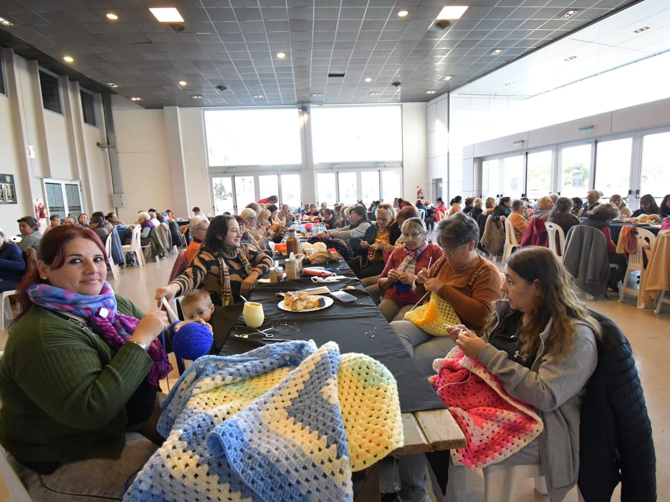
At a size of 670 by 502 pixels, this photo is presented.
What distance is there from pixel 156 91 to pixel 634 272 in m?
12.2

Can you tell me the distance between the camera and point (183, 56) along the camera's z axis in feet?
28.1

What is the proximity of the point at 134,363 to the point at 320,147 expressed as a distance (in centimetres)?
1369

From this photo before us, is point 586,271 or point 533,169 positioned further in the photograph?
point 533,169

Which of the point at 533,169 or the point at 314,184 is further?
the point at 314,184

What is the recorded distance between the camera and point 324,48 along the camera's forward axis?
8.37m

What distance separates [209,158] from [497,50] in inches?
385

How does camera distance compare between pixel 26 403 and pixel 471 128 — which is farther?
pixel 471 128

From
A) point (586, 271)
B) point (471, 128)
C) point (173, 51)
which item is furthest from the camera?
point (471, 128)

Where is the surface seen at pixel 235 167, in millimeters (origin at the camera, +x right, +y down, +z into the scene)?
(-3634, -3041, 14186)

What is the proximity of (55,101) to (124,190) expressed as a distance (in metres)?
3.50

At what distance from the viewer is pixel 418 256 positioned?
2746 mm

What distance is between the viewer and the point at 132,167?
13243 millimetres

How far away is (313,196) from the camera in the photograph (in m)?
14.3

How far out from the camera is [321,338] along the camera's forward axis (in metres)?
1.61

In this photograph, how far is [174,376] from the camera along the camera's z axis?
283 cm

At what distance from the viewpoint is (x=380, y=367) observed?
1033 mm

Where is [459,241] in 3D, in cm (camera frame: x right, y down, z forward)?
(67, -5, 207)

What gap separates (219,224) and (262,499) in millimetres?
2095

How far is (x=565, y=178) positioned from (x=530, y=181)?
118 centimetres

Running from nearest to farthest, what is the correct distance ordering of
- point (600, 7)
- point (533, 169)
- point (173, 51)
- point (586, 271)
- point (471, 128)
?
point (586, 271), point (600, 7), point (173, 51), point (533, 169), point (471, 128)

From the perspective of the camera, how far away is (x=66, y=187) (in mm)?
10567

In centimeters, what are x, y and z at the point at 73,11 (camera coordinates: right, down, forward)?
(-425, -389, 632)
